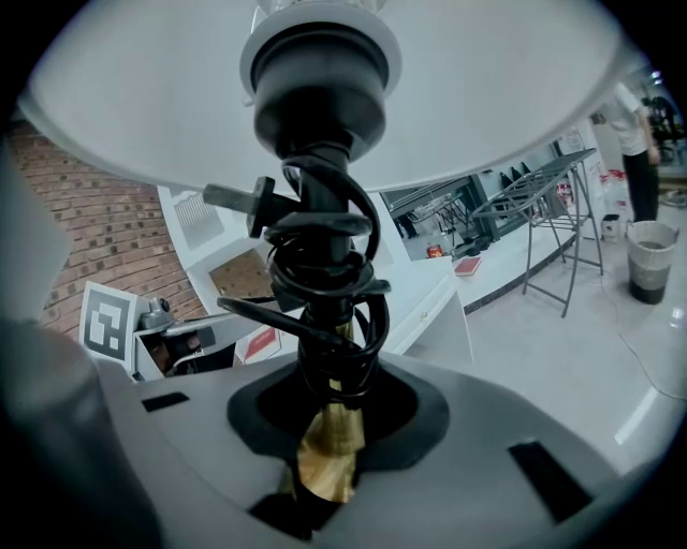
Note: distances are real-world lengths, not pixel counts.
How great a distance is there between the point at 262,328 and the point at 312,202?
981 mm

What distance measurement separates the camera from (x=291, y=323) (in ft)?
0.252

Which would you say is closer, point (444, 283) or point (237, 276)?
point (444, 283)

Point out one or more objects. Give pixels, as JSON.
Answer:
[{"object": "black cord", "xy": [323, 311]}]

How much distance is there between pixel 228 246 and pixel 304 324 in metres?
0.726

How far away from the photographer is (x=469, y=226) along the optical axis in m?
1.440

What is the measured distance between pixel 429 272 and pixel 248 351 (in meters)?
0.916

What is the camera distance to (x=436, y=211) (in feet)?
5.010

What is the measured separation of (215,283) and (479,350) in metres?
1.794

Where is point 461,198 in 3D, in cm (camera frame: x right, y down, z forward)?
(118.4, -73.7, 136.6)

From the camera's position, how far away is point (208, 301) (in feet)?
1.935

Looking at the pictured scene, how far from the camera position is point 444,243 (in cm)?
133.9

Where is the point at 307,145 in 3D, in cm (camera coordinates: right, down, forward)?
(-1.8, -6.3, 6.8)

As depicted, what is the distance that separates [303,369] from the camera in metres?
0.078

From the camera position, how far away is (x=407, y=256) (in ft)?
3.644

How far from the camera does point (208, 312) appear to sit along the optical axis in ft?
1.829

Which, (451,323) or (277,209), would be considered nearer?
(277,209)

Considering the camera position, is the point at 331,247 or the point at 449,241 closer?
the point at 331,247
